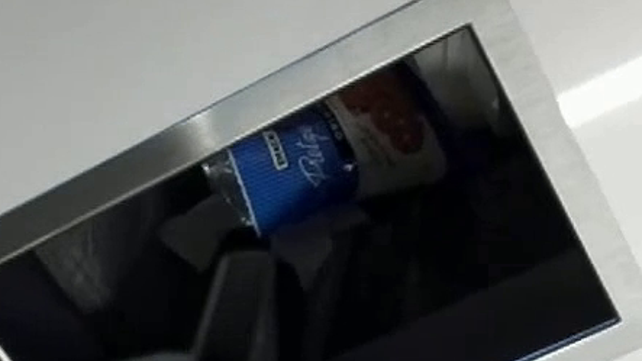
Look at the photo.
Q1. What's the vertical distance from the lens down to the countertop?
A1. 16.3 inches

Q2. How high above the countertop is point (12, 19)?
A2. 0.0 inches

